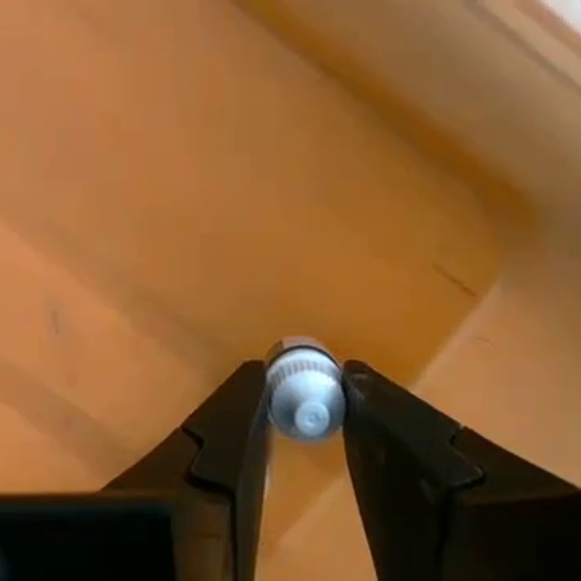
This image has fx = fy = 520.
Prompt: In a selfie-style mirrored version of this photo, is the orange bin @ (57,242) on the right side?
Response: yes

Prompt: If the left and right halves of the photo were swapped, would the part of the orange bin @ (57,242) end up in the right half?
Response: yes

